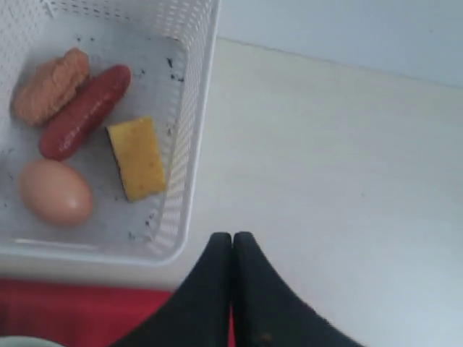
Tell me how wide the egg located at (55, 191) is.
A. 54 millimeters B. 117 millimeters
A
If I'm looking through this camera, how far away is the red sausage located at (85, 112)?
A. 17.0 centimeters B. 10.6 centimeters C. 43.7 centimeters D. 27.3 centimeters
D
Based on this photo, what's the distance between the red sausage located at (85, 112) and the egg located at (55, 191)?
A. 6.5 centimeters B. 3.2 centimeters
A
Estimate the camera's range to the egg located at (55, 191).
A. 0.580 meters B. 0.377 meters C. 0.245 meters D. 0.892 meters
C
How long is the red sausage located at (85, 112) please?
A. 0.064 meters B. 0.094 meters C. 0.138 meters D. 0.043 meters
B
